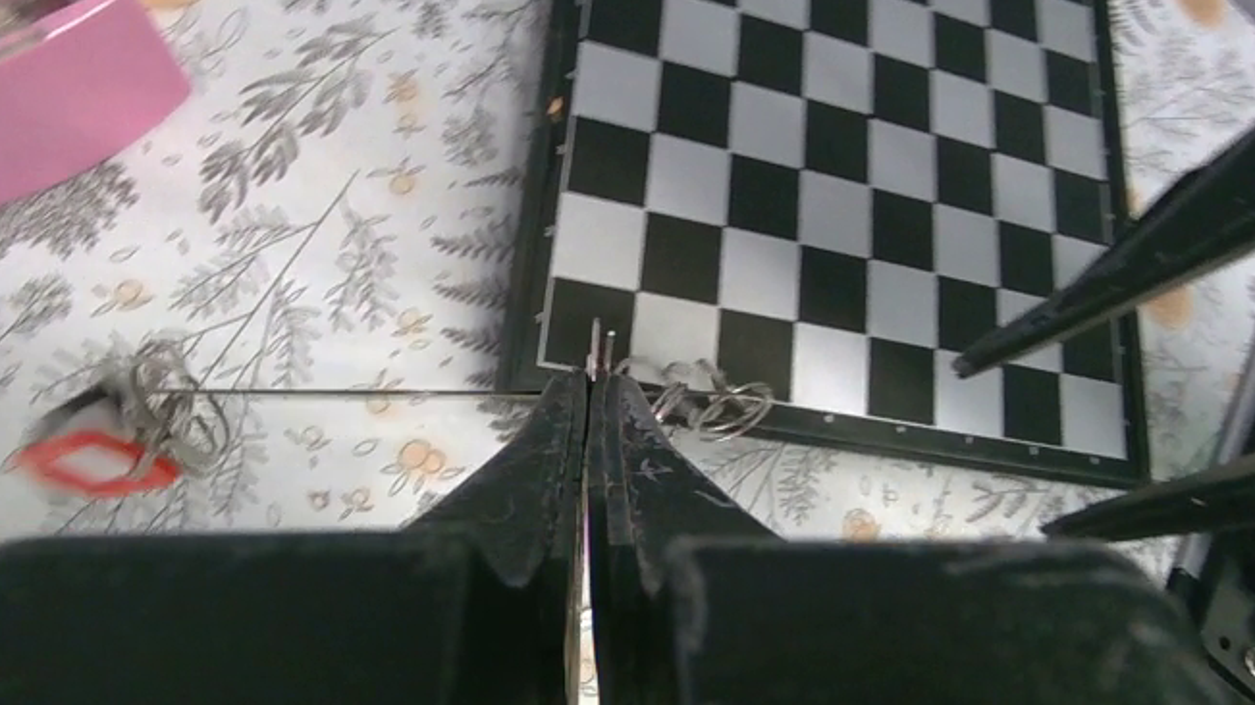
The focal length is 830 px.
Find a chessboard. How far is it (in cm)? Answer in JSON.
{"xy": [826, 170], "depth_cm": 37.7}
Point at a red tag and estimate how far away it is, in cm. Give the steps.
Location: (81, 459)
Edge pixels: (86, 494), (106, 432)
Size in the image = sqrt((106 - 86)^2 + (494 - 432)^2) = 65 px
Physical size: about 2.1 cm
Depth = focal length * physical size / size in the image = 830 * 2.1 / 65 = 26.8 cm
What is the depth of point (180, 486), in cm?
28.6
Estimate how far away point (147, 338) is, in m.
0.294
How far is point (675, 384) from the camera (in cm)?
33.0
